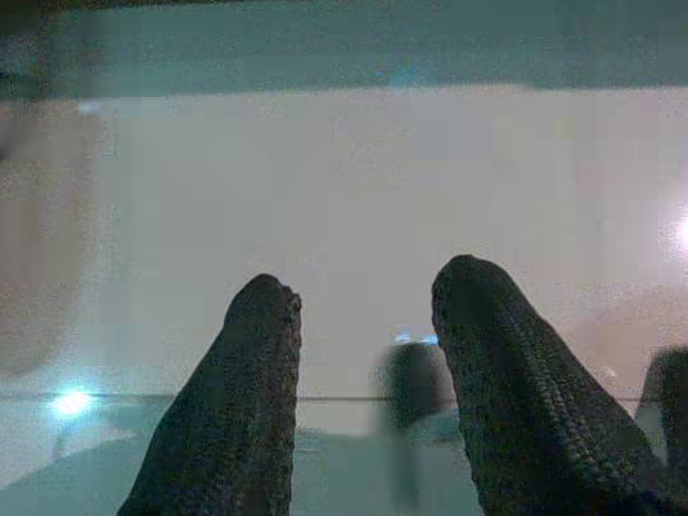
- Please estimate how far pixel (x=674, y=445) lies from pixel (x=387, y=473). (in m) No need to be exact.
- 0.30 metres.
- How far is pixel (x=626, y=321) from me, looking through this camera? (in m) No need to be exact.
- 0.61 metres.
- Is pixel (x=559, y=237) more than 0.4 metres from where the picture was taken? Return a boolean.
- True
- Tell me the distance from the camera to pixel (x=135, y=289). (in m) No need to be exact.
- 0.64 metres.
- How far away from the viewer does pixel (x=110, y=312) sit? (in m) No need to be exact.
- 0.63 metres.
- Is pixel (x=674, y=445) at less than 0.2 metres from the camera? Return a boolean.
- False
- Depth of pixel (x=387, y=473) from the viewer? (in m) No need to be exact.
- 0.58 metres.
